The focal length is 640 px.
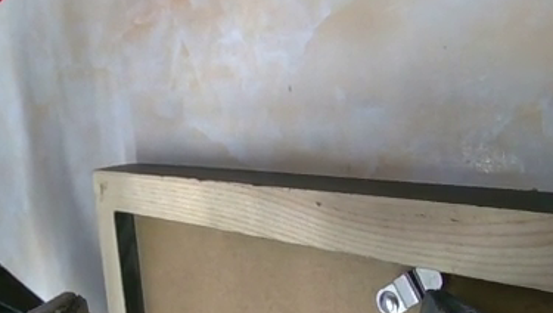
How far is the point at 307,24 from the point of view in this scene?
18.3 cm

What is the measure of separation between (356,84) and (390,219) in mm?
45

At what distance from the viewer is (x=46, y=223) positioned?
0.342m

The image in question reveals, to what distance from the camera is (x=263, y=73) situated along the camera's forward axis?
7.84 inches

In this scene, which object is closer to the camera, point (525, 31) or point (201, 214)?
point (525, 31)

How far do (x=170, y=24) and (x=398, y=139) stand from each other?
107 mm

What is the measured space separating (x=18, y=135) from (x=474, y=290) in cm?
28.9

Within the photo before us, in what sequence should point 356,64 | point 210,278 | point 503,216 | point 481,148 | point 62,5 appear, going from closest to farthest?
point 503,216
point 481,148
point 356,64
point 210,278
point 62,5

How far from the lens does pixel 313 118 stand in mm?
185

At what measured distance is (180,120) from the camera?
0.774 ft

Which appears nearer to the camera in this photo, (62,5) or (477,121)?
(477,121)

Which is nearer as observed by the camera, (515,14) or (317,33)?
(515,14)

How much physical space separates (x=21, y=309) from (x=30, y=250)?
0.378ft

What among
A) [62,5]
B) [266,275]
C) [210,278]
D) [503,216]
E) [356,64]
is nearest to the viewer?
[503,216]

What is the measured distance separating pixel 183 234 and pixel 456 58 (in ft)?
0.380

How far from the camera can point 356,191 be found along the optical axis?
153 mm

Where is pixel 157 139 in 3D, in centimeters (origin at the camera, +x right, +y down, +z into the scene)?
(-4.6, -0.6, 24.9)

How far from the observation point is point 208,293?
0.217 metres

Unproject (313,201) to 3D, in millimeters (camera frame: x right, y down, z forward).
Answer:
(9, 11, 159)

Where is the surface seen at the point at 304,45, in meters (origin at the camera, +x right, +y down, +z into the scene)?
(0.008, -0.031, 0.185)

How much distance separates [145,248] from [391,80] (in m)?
0.125

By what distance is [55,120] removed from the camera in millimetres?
317

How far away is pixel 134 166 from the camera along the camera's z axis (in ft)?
0.804
